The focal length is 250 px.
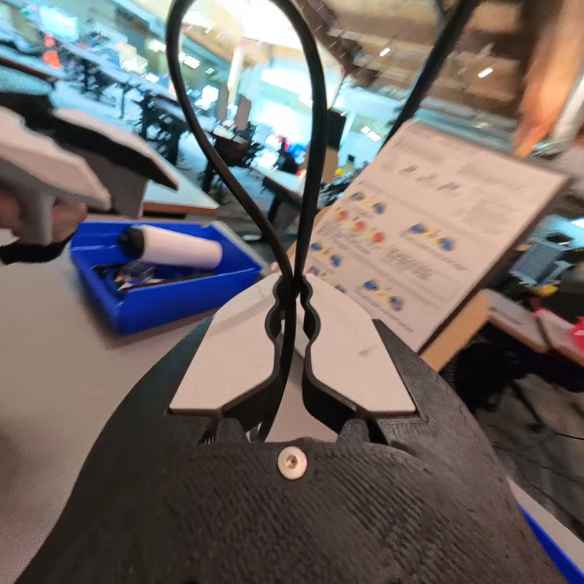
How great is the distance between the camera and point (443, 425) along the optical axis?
0.06m

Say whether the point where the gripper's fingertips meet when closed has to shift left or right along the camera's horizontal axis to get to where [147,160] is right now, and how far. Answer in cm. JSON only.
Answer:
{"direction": "left", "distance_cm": 9.1}

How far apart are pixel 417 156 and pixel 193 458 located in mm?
572

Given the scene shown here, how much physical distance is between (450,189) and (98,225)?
0.64 meters

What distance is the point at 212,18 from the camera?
182.48 inches

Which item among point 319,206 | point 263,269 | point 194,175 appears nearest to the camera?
point 263,269

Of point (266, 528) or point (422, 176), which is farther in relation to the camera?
point (422, 176)

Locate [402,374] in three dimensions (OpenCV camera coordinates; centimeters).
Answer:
(3.3, 2.5, 7.3)

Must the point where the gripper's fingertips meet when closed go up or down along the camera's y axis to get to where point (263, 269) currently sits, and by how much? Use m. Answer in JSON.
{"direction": "up", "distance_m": 0.063}

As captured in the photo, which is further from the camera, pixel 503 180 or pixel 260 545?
pixel 503 180

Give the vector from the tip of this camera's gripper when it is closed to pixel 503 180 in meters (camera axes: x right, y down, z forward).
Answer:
(0.353, -0.178, 0.263)

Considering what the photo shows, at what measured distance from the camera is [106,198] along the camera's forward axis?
12.2 centimetres

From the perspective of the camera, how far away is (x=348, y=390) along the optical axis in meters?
0.07

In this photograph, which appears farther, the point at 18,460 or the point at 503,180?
the point at 503,180

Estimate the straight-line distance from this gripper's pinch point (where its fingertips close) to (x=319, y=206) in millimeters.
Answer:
1947

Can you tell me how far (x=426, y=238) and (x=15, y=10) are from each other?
21.590ft

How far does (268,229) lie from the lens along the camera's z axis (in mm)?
113

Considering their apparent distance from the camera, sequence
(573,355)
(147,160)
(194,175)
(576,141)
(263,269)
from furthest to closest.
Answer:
(576,141)
(194,175)
(573,355)
(263,269)
(147,160)

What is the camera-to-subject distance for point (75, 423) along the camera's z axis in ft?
0.95

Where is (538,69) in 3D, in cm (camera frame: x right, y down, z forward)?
(300.8, -271.5, 299.0)

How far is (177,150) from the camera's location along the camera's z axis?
3.64 meters

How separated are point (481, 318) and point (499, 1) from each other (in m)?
4.83

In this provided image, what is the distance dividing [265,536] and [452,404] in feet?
0.18

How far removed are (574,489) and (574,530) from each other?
1.269 feet

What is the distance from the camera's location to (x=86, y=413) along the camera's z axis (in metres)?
0.30

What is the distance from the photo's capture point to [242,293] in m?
0.11

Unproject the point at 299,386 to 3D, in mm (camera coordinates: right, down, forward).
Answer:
(15, 177, 462)
